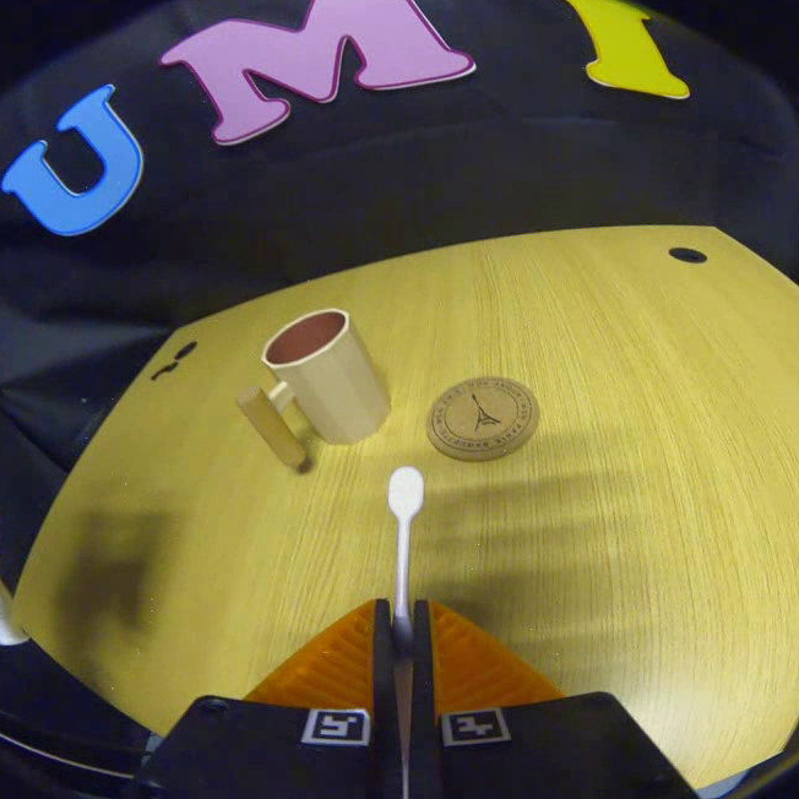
closer to camera (the cup near 326,375 vs the yellow wooden desktop near 643,500): yellow wooden desktop
distance from camera to the coaster near 482,417 (centimeters): 31
the coaster near 482,417 span across (centimeters): 9
camera depth of the toothbrush near 405,507 (centimeters): 15
